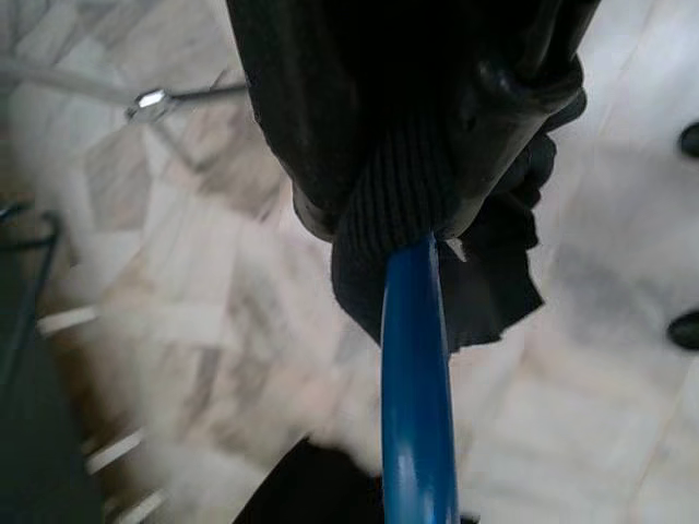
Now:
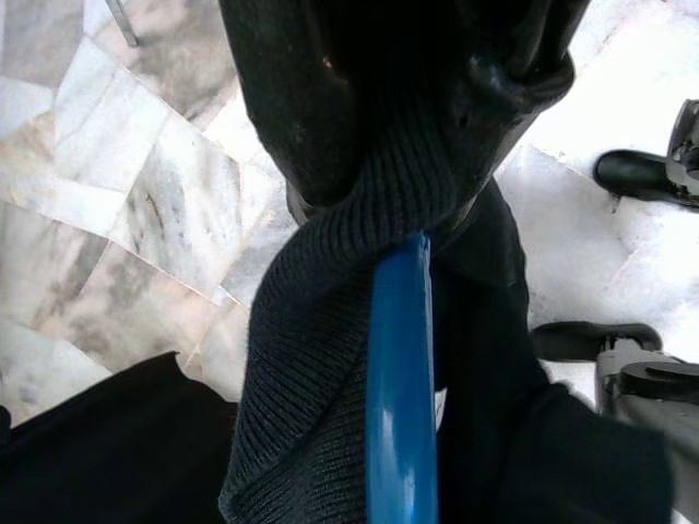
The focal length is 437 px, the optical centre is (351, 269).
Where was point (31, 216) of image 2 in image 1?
[150, 344]
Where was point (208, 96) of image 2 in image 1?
[272, 195]
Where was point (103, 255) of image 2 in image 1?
[220, 363]
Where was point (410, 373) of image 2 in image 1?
on the gripper
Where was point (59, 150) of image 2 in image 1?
[157, 281]
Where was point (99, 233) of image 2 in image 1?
[211, 344]
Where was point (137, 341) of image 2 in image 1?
[271, 433]
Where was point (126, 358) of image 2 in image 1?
[267, 451]
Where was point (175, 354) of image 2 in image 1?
[311, 436]
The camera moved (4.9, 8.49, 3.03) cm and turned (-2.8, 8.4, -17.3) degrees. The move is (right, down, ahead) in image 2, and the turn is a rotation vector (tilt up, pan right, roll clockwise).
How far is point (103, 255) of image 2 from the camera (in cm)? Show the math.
Match in image 1: (220, 363)
Lens distortion: small
Without the rotation = (220, 363) rotated by (2.8, -8.4, 17.3) degrees = (128, 291)
Disparity in y = 291 - 255 = 36 px
Pixels from centre = 291 - 269 = 22 px
Depth = (focal length × move down - pixels from centre × move ahead) / disparity = (437 × 8.49 - 22 × 3.03) / 36 = (3710.13 - 66.66) / 36 = 3643.47 / 36 = 101.2 cm
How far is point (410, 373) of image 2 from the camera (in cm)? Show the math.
Match in image 1: it moves with the camera, so can't triangulate
Estimated depth ≈ 6.7 cm
